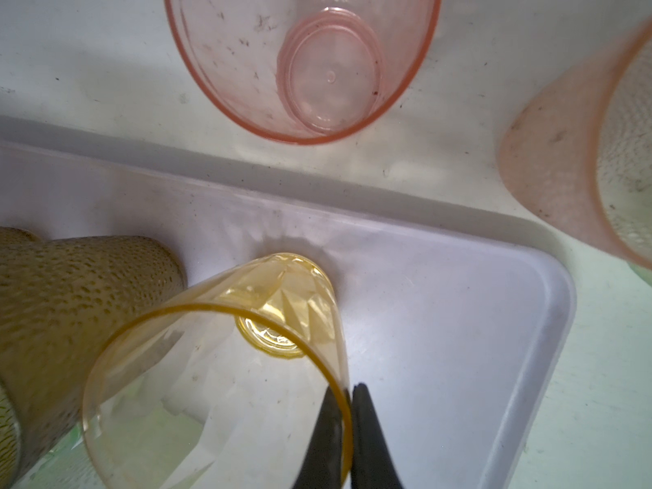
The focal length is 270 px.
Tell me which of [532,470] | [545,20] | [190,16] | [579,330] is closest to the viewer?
[190,16]

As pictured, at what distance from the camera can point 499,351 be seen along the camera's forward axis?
16.3 centimetres

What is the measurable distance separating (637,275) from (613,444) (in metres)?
0.113

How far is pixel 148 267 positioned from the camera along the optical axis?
0.150 m

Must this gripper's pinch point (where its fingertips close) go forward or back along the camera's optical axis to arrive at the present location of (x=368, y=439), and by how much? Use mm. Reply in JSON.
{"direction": "back", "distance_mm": 26}

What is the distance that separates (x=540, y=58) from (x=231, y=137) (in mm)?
165

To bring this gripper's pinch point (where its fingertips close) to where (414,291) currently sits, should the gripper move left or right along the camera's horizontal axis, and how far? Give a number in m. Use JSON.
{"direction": "right", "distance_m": 0.046}

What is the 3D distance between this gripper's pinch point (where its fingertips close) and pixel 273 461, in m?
0.048

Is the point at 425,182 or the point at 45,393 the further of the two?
the point at 425,182

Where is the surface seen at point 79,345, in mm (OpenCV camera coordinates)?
(-87, 33, 104)

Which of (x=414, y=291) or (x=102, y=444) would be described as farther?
(x=414, y=291)

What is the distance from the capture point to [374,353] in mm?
175

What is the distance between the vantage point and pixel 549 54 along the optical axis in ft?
0.416

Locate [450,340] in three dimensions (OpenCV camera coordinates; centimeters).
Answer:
(7.8, 5.5, 16.6)

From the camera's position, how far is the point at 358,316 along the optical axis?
0.558 ft

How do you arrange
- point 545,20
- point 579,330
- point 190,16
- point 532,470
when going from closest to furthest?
point 190,16 < point 545,20 < point 579,330 < point 532,470

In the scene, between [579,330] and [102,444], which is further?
[579,330]

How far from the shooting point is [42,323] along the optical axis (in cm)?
9.6

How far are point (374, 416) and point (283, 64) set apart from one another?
0.507ft

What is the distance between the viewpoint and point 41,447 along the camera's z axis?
3.74 inches

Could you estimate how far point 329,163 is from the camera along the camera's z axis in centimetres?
15.4

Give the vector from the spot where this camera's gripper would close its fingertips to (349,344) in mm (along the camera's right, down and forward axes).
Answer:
(8, 9, 80)

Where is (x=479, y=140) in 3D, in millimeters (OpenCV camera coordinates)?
(82, -52, 140)

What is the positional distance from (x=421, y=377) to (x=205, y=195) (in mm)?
170

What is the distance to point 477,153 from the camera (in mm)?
142

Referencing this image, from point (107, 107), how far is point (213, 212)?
7.8cm

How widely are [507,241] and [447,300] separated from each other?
4.6 centimetres
